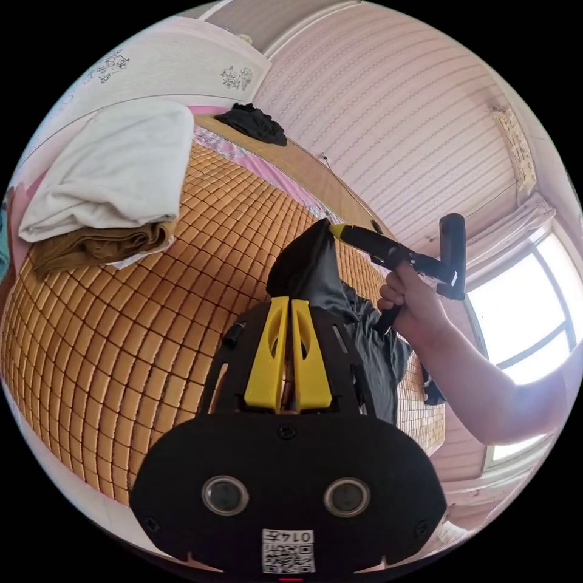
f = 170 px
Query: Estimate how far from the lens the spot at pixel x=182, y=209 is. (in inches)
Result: Measured from the camera, the spot at pixel x=182, y=209 is 11.2 inches away.
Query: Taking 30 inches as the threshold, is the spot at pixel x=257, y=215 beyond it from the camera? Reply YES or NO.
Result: NO.
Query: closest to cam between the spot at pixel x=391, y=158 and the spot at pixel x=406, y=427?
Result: Between the spot at pixel x=391, y=158 and the spot at pixel x=406, y=427, the one that comes first in depth is the spot at pixel x=406, y=427.
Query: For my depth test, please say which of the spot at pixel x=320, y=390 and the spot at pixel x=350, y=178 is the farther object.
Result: Between the spot at pixel x=320, y=390 and the spot at pixel x=350, y=178, the greater distance from the camera belongs to the spot at pixel x=350, y=178.
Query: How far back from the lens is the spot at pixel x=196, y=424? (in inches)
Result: The camera is separated from the spot at pixel x=196, y=424 by 1.7 inches.
